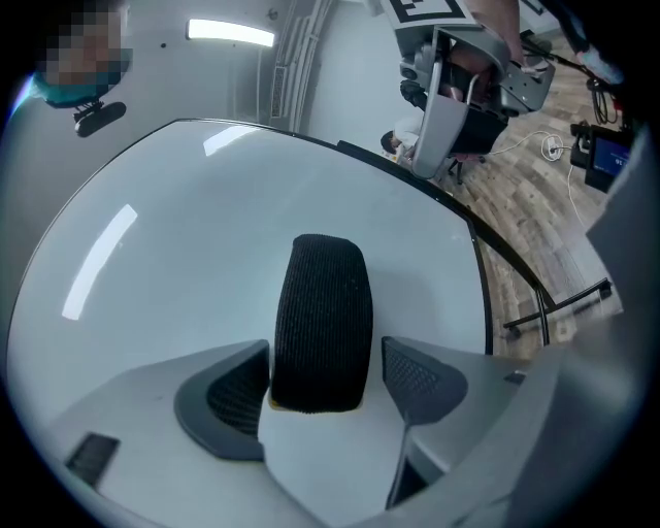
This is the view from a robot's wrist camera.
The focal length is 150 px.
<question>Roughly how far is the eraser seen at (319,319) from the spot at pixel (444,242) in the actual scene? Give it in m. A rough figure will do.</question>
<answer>0.21 meters</answer>
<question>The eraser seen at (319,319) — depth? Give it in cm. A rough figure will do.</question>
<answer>9 centimeters</answer>
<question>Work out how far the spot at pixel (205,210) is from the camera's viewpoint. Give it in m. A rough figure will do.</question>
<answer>0.13 meters</answer>
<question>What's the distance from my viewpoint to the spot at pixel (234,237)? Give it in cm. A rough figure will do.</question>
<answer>13 centimeters</answer>
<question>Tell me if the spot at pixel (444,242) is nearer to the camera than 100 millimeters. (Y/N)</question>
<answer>N</answer>
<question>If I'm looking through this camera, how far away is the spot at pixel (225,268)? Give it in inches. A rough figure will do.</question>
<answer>4 inches</answer>
